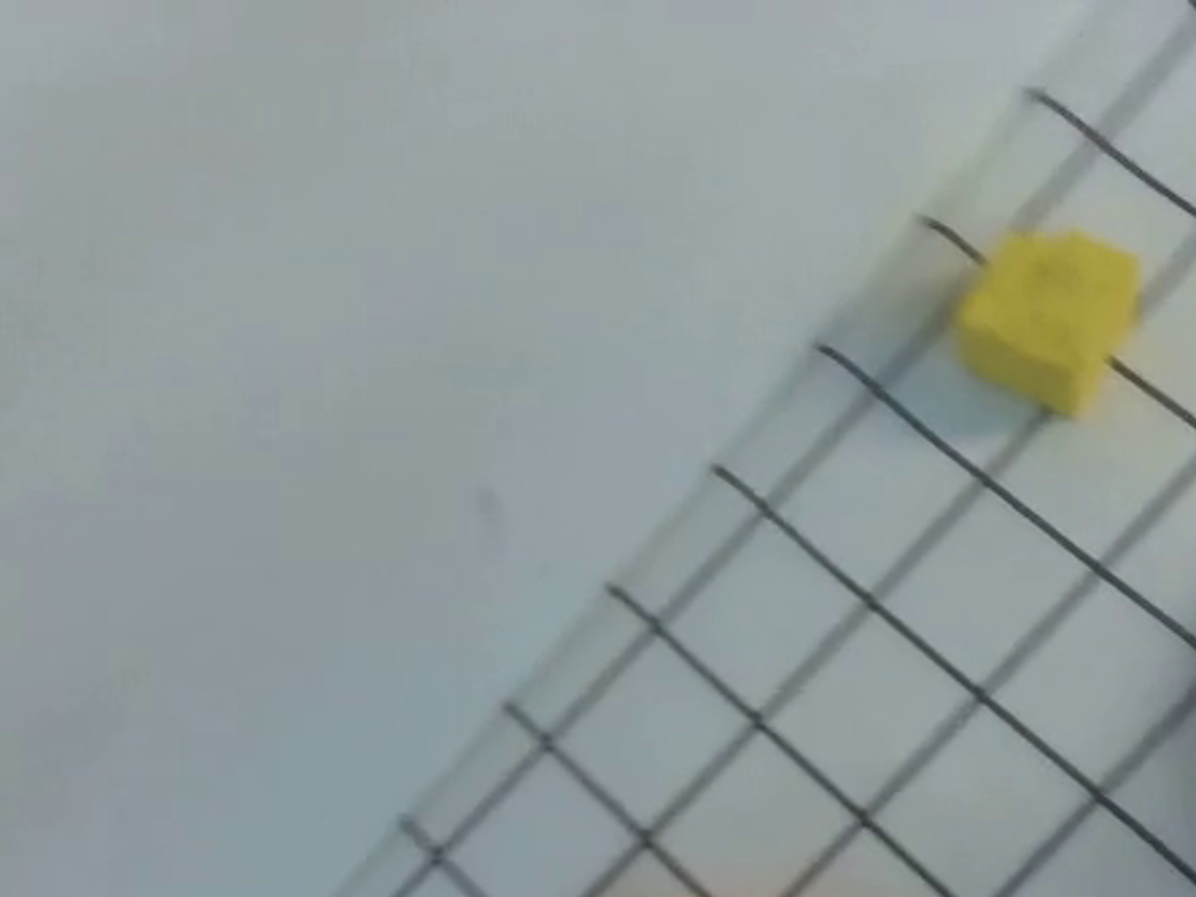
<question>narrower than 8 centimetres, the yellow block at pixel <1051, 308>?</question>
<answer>Yes</answer>
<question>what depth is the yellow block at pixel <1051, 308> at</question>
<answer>0.479 metres</answer>
